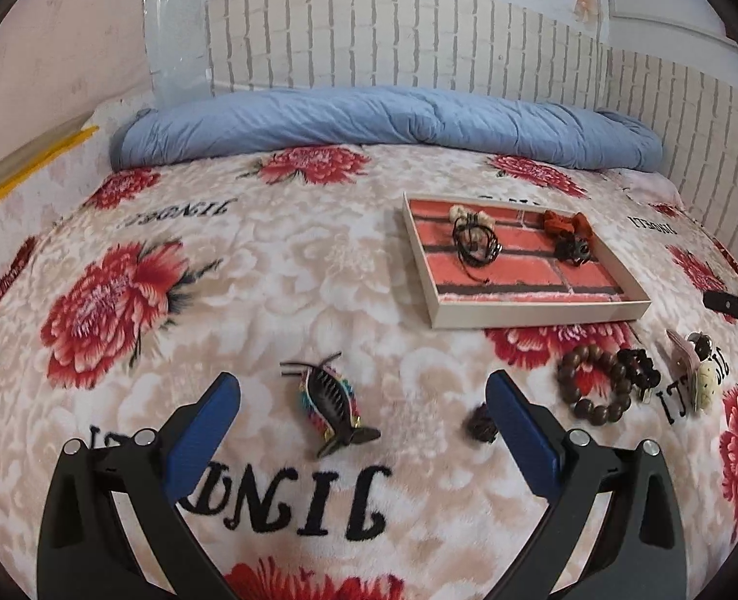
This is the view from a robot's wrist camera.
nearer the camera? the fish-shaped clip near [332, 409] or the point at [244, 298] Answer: the fish-shaped clip near [332, 409]
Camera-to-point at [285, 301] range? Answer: 30.2 centimeters
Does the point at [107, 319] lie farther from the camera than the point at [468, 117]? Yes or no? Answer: no
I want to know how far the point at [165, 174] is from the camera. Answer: 65.3 centimeters
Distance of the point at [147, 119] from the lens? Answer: 63.8 centimeters
